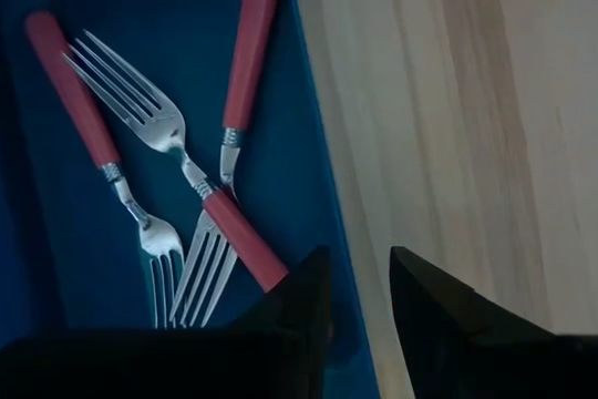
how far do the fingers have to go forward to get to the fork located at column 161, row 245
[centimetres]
Roughly 7.7 cm ahead of the tips.

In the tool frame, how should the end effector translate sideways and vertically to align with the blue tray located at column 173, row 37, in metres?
The gripper should go 0.100 m to the left and 0.074 m up.

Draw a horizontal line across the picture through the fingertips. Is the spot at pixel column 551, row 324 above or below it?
The spot at pixel column 551, row 324 appears below the fingertips in the picture.

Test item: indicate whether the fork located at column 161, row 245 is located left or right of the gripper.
That's left.

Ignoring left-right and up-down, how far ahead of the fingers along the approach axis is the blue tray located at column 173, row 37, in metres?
0.116 m forward.

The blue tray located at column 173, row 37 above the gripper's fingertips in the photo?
Yes.

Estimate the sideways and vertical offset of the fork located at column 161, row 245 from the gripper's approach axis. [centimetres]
The in-plane displacement from the gripper axis to the fork located at column 161, row 245 amounts to 10.6 cm to the left and 3.2 cm down.

